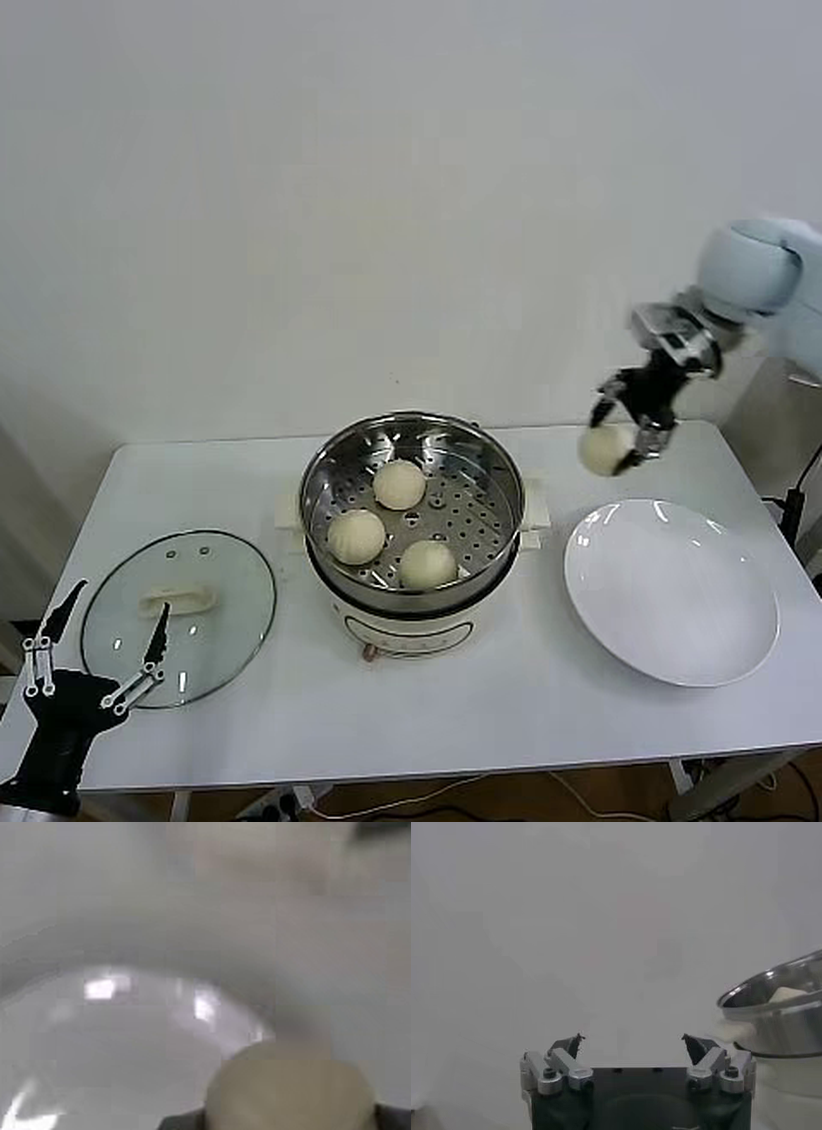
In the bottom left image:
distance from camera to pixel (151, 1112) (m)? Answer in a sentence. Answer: Relative to the camera, pixel (151, 1112) sits at a depth of 0.442 meters.
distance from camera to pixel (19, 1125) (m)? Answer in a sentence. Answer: Relative to the camera, pixel (19, 1125) sits at a depth of 0.436 meters.
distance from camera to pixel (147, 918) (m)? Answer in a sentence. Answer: Relative to the camera, pixel (147, 918) sits at a depth of 0.465 meters.
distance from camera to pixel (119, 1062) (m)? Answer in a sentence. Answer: Relative to the camera, pixel (119, 1062) sits at a depth of 0.445 meters.
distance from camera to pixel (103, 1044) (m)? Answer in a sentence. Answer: Relative to the camera, pixel (103, 1044) sits at a depth of 0.445 meters.
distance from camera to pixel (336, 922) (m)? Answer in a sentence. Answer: Relative to the camera, pixel (336, 922) sits at a depth of 0.472 meters.
